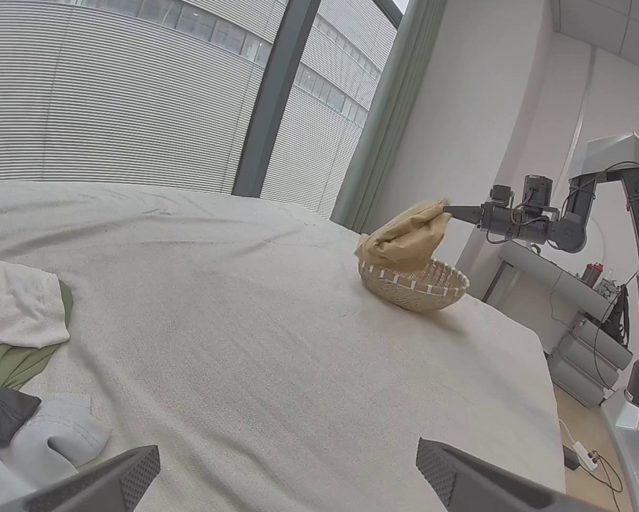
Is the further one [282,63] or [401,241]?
[282,63]

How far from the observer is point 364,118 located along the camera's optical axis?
74.65 inches

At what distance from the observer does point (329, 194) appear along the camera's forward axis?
197.0 centimetres

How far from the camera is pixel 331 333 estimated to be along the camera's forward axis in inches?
15.57

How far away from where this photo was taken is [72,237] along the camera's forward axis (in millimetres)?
366

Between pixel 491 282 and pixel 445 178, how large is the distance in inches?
40.67

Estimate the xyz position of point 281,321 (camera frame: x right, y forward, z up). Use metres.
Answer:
(-0.054, 0.377, -0.091)

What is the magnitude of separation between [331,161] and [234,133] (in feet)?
2.31

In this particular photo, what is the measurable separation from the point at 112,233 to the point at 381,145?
183.9 cm

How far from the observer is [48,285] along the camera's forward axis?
21.9cm

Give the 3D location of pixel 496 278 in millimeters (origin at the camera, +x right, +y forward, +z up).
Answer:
(1520, 2167, -139)

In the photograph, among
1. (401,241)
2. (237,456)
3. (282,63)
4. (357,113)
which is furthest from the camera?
(357,113)

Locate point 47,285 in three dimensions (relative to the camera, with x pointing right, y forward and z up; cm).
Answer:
(-30.2, 21.8, -1.7)

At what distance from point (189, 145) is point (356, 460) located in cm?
137.8

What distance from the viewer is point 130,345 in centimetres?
22.6

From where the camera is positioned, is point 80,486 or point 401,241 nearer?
point 80,486

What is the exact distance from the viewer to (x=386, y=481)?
0.19 m

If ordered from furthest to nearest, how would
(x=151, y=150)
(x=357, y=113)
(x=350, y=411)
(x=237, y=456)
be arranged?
(x=357, y=113)
(x=151, y=150)
(x=350, y=411)
(x=237, y=456)

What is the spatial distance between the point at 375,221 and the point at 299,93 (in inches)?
43.66

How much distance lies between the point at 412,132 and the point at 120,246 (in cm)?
214.4

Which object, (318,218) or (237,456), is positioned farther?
(318,218)

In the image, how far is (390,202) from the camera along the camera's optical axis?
2.13 metres

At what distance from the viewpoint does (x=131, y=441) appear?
0.458ft
